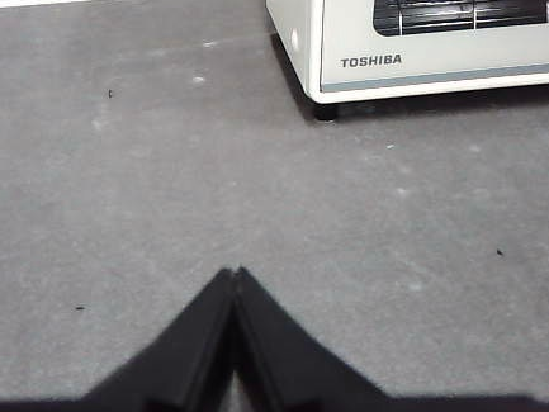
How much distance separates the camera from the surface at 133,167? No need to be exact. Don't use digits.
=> thirty-eight centimetres
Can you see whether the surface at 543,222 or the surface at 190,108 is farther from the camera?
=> the surface at 190,108
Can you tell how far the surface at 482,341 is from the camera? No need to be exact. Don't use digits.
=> twenty-seven centimetres
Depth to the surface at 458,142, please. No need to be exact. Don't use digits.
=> forty centimetres
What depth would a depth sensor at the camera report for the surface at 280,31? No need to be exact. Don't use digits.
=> forty-seven centimetres
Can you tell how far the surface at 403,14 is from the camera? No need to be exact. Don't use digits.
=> thirty-seven centimetres
